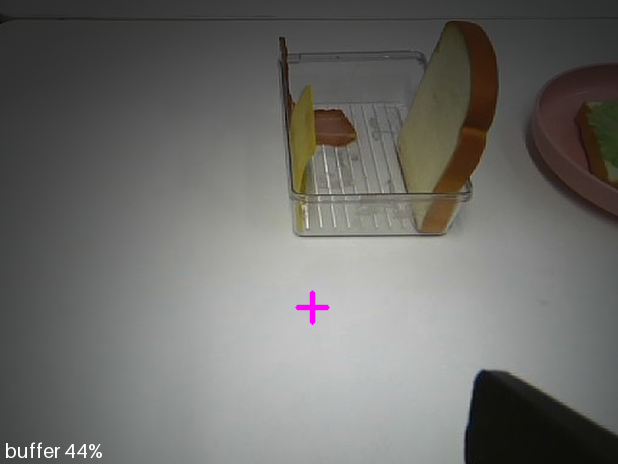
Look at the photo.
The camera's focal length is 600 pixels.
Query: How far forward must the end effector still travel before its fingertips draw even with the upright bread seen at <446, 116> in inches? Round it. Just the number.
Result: 13
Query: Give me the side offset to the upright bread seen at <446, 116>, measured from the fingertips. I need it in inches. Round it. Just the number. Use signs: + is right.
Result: +6
